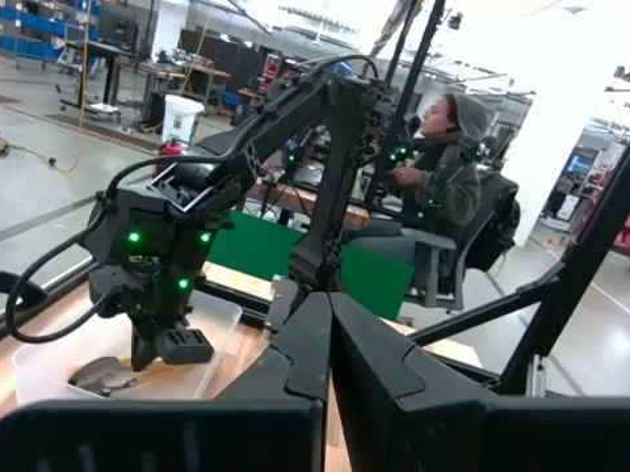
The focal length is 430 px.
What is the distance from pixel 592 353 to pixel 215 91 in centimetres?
452.3

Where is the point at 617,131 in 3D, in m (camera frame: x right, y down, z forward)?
(3.536, -1.222, 5.139)

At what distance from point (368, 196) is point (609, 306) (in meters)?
4.056

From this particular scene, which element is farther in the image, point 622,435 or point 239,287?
point 239,287

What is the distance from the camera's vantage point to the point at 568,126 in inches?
185.28

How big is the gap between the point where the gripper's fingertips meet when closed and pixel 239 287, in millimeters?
709

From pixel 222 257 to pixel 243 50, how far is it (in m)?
3.879

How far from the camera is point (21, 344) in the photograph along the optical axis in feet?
1.662

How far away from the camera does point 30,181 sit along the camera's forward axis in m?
3.142

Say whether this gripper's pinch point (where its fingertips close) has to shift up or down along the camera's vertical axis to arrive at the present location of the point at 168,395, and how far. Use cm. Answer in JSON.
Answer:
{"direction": "down", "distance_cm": 17.8}

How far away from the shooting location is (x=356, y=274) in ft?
5.496

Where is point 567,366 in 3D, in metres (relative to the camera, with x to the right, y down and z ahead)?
(1.742, 0.903, 3.004)

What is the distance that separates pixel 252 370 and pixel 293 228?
1.568m

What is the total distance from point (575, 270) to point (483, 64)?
15.920 ft

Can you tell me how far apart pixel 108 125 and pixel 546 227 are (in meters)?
5.663

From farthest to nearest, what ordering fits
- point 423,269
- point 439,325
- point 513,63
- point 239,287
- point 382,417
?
point 513,63, point 423,269, point 239,287, point 439,325, point 382,417

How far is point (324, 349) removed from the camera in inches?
2.90

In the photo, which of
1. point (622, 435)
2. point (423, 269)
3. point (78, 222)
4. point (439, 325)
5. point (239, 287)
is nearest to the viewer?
point (622, 435)

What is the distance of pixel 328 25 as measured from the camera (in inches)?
186.58

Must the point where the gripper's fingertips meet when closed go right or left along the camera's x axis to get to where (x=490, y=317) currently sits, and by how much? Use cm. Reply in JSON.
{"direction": "right", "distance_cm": 26.9}

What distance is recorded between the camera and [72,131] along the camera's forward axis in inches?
185.37

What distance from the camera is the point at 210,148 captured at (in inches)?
18.27

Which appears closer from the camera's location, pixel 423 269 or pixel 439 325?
pixel 439 325

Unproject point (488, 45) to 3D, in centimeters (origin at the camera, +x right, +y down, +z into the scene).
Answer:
(190.6, -210.1, 476.7)

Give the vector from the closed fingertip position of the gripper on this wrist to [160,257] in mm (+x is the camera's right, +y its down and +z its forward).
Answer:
(-164, 3, 322)

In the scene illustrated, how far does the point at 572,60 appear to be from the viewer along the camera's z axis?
4.597 m
